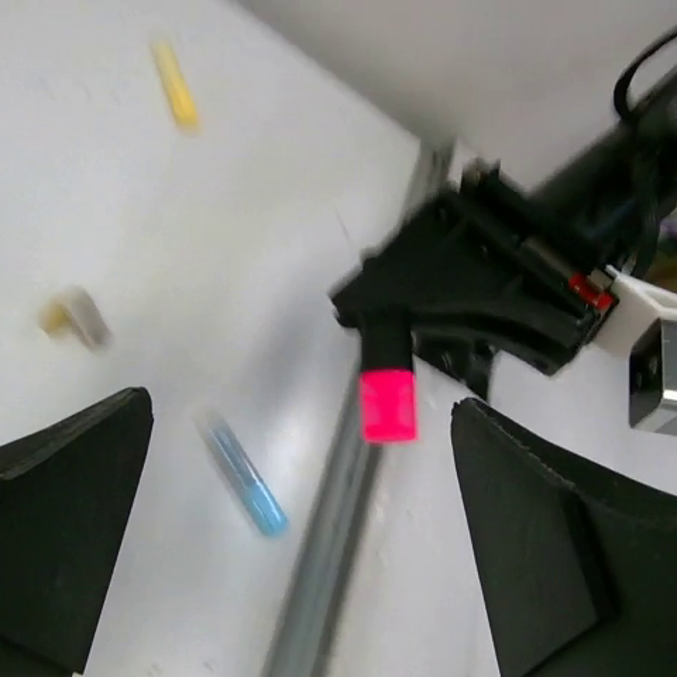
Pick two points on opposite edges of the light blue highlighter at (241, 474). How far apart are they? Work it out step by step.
True size ≈ 12.1 cm
Edge pixels: (204, 414), (279, 534)
Apparent size = √((279 − 204)² + (534 − 414)²) = 142 px
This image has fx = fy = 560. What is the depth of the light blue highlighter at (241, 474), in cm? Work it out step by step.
Depth = focal length × true size ÷ apparent size = 560 × 12.1 ÷ 142 = 47.7 cm
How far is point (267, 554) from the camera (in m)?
0.47
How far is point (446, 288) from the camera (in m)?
0.28
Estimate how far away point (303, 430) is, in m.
0.53
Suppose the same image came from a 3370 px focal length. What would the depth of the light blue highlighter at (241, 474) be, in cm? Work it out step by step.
Depth = focal length × true size ÷ apparent size = 3370 × 12.1 ÷ 142 = 287.2 cm
